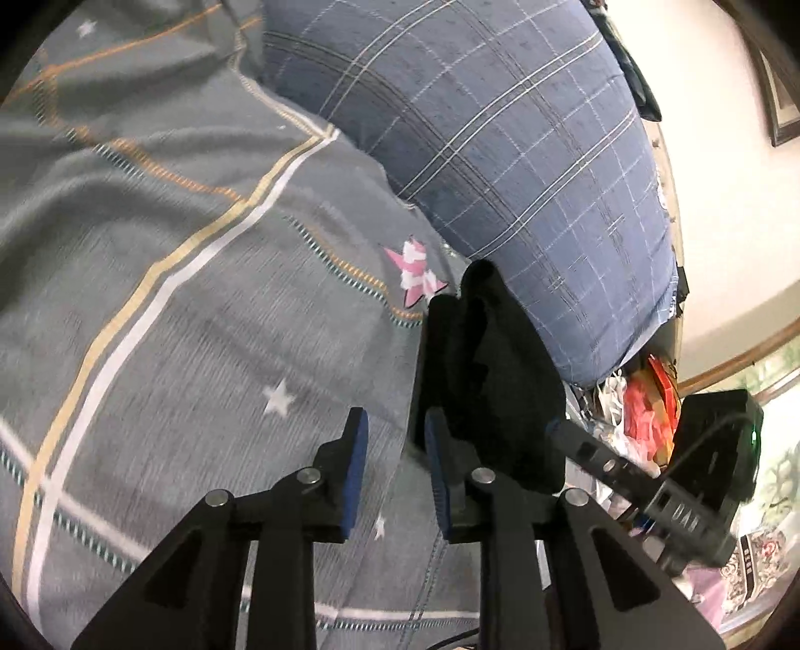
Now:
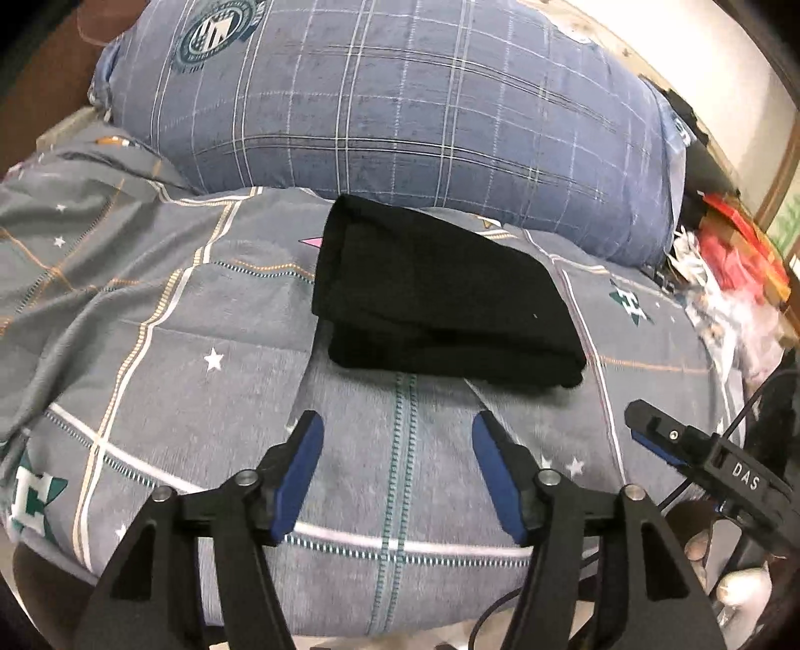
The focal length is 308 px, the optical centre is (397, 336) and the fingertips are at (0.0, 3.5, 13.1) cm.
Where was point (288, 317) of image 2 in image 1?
[372, 363]
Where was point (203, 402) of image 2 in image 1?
[253, 465]
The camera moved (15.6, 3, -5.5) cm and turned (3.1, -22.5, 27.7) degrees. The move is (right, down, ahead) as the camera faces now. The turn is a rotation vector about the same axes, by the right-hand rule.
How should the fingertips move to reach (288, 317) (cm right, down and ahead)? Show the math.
In image 1: (372, 363)
Lens distortion: small
With the camera's turn undone = (372, 363) rotated by (-3.1, 22.5, -27.7) degrees = (513, 360)
Shift in x = 513 - 288 = 225 px
Pixels from centre = 513 - 397 = 116 px
Depth = (focal length * move right - pixels from centre * move ahead) / shift = (308 * 15.6 - 116 * (-5.5)) / 225 = (4804.8 - (-638)) / 225 = 5442.8 / 225 = 24.2 cm
Right of the camera ≈ -9.0 cm
Down from the camera ≈ -1.6 cm
Offset = (right, down, depth) - fingertips = (-9.0, -1.6, 24.2) - (0.0, 3.5, 13.1) = (-9.0, -5.1, 11.1) cm
Between the fingers? no
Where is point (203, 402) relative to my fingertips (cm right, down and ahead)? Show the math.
In image 1: (253, 465)
Lens distortion: too large to triangulate
Estimated depth ≈ 18.0 cm
Right of the camera ≈ -13.5 cm
Down from the camera ≈ 4.6 cm
Offset = (right, down, depth) - fingertips = (-13.5, 4.6, 18.0) - (0.0, 3.5, 13.1) = (-13.5, 1.1, 4.9) cm
Between the fingers? no
